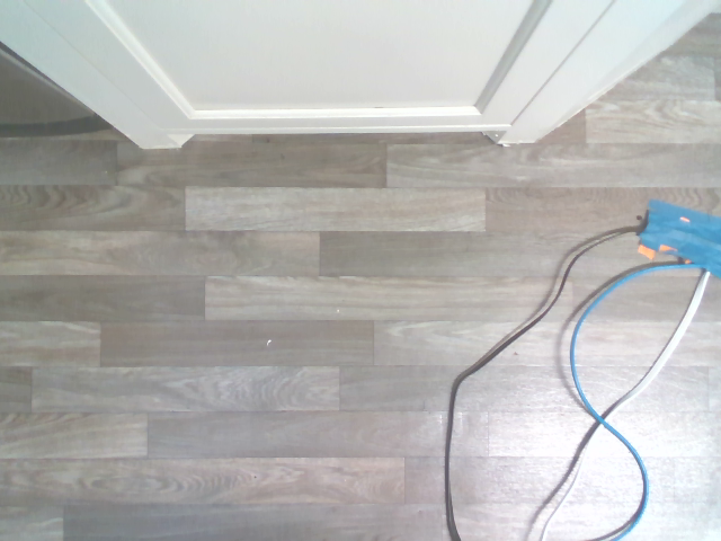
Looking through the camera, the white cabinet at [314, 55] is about 0.729 metres away.
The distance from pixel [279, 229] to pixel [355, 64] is 0.342 metres.
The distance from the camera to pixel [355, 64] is 0.758 metres.
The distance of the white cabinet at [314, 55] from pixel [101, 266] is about 0.494 metres.
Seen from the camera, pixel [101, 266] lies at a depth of 1.015 metres.
